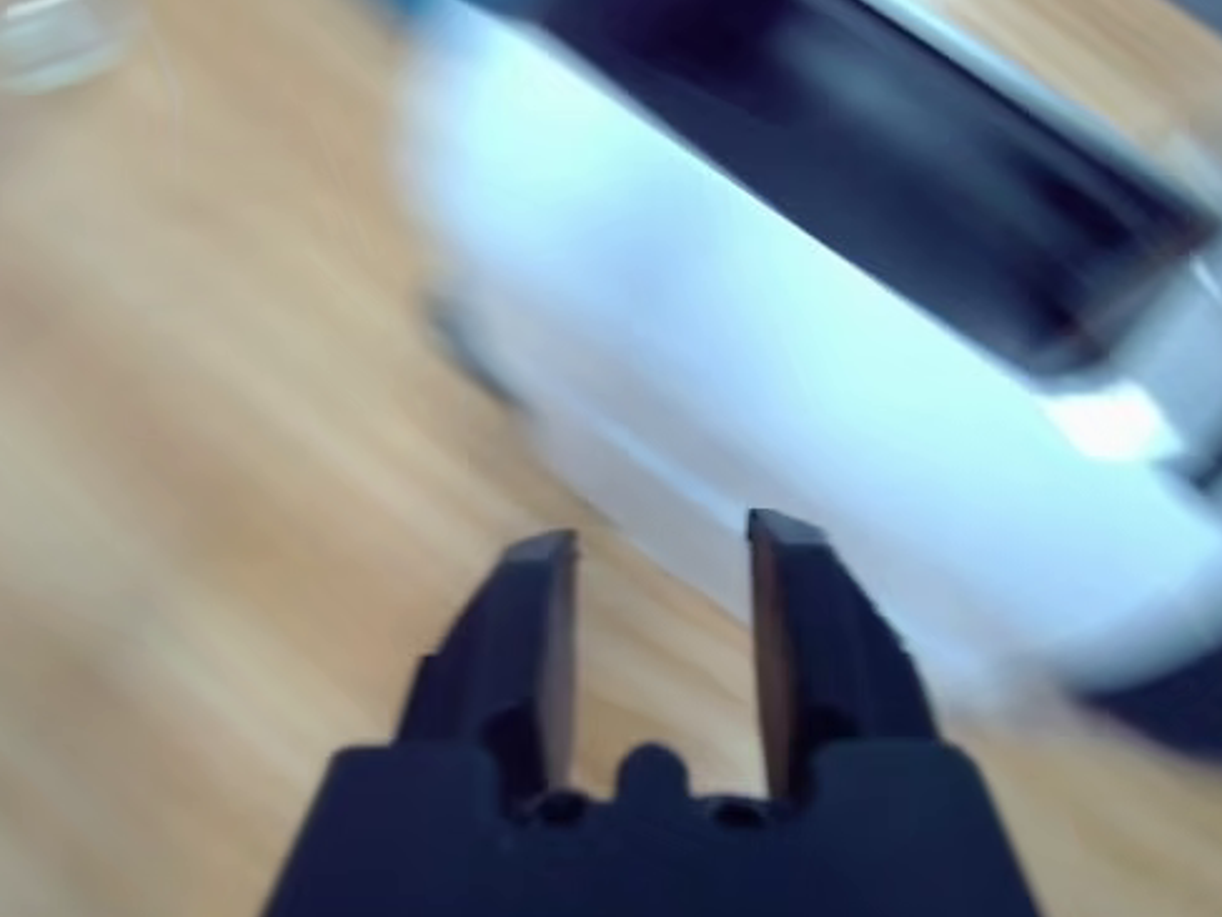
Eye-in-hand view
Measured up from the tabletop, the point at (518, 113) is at 21 cm.
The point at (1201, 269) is 22 cm above the tabletop.
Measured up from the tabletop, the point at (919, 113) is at 22 cm.
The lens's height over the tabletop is 34 cm.
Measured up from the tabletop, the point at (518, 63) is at 21 cm.
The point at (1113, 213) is 22 cm above the tabletop.
